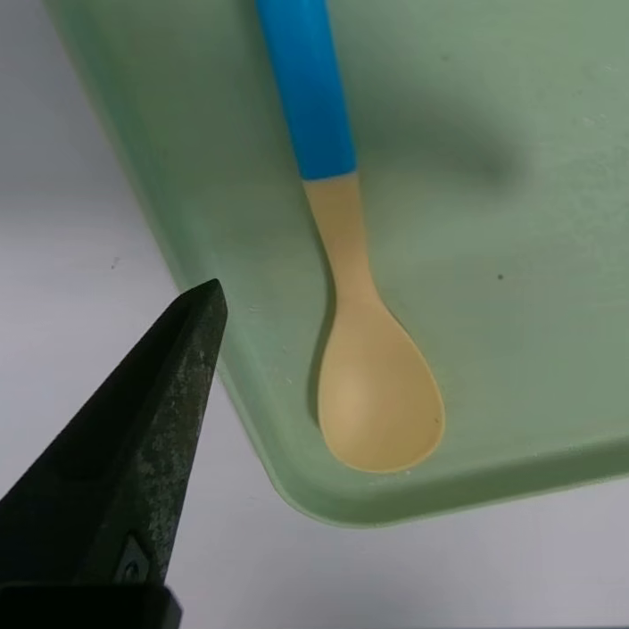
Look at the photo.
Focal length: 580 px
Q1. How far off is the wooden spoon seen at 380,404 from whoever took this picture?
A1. About 189 mm.

